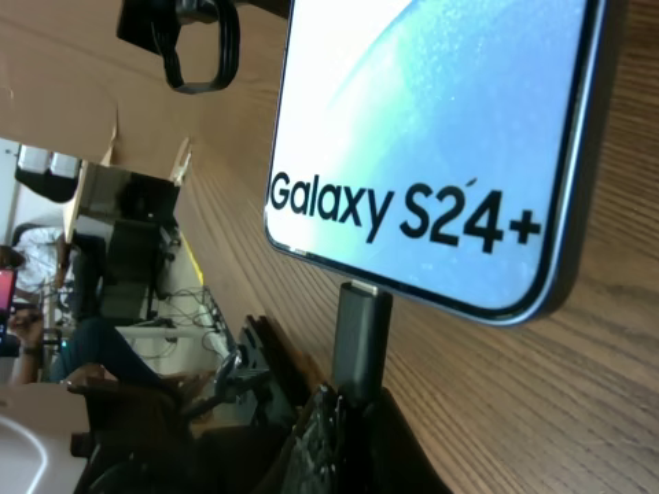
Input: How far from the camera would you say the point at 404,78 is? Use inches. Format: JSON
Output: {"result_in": 3}
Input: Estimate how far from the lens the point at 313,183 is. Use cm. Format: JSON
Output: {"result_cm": 9}
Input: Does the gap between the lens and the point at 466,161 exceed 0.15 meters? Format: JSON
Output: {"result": false}
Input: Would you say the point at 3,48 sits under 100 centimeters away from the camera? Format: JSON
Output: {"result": true}
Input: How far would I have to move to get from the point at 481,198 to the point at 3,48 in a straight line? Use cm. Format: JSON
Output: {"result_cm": 73}
